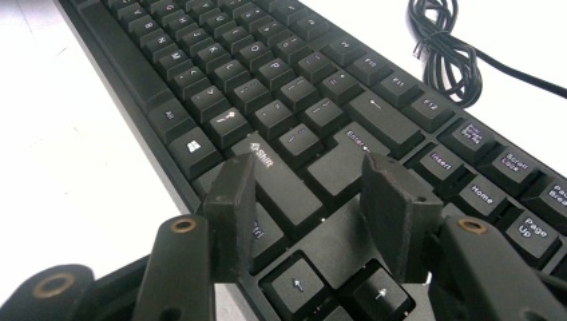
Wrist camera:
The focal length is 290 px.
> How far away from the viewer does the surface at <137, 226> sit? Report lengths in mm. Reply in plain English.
The surface at <137, 226> sits about 129 millimetres away.
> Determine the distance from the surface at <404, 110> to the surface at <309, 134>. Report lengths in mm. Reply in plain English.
Best guess: 49 millimetres.
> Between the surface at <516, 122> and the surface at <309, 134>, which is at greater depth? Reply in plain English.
The surface at <516, 122>.
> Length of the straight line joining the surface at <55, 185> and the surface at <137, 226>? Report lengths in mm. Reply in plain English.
Best guess: 51 millimetres.
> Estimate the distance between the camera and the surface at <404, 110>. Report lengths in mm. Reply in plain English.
The depth is 138 millimetres.
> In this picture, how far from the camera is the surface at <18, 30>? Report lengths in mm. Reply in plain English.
It's about 212 millimetres away.
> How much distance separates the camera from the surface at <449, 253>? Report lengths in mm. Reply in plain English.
60 millimetres from the camera.
